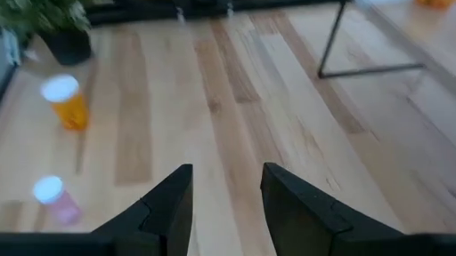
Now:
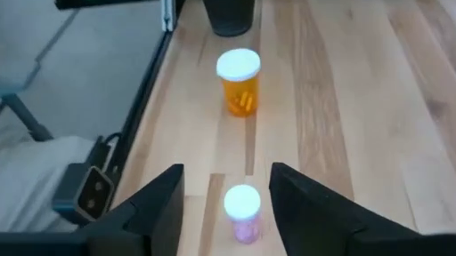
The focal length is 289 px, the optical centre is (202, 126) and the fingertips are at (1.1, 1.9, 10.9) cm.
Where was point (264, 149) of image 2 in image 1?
[92, 153]
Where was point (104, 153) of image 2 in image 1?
out of view
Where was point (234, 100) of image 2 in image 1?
[68, 117]
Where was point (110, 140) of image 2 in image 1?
out of view
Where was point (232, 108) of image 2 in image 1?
[66, 124]
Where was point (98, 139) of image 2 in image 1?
out of view
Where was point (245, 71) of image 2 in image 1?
[65, 94]
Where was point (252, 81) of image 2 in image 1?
[78, 101]
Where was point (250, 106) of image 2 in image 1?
[79, 120]
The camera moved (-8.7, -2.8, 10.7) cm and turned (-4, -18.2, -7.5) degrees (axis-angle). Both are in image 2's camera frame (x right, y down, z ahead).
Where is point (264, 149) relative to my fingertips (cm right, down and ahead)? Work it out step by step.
In image 1: (92, 153)
Lens distortion: small
Corrected for the turn = (92, 153) rotated by (4, 18.2, 7.5) degrees = (188, 124)
Parallax in x = 188 - 264 = -76 px
Pixels from centre = 188 - 202 = -14 px
Depth = (focal length · move right - pixels from centre · move ahead) / parallax = (289 · (-8.7) - (-14) · 10.7) / (-76) = (-2514.3 - (-149.8)) / (-76) = -2364.5 / (-76) = 31.1 cm
Right of the camera = (x - centre x) · depth / focal length = (264 - 202) · 31.1 / 289 = 6.7 cm
Down from the camera = (y - centre y) · depth / focal length = (149 - 126) · 31.1 / 289 = 2.5 cm
From the fingertips = (right, down, depth) - fingertips = (6.7, 2.5, 31.1) - (1.1, 1.9, 10.9) = (5.6, 0.6, 20.2) cm
Would the fingertips close on that exact spot? no
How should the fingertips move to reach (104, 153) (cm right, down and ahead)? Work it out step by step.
In image 1: out of view, so can't triangulate
Estimated depth ≈ 29.8 cm
Right of the camera = (x - centre x) · depth / focal length = (104 - 202) · 29.8 / 289 = -10.1 cm
Down from the camera = (y - centre y) · depth / focal length = (153 - 126) · 29.8 / 289 = 2.8 cm
From the fingertips = (right, down, depth) - fingertips = (-10.1, 2.8, 29.8) - (1.1, 1.9, 10.9) = (-11.2, 0.9, 18.9) cm
Would the fingertips close on that exact spot? no
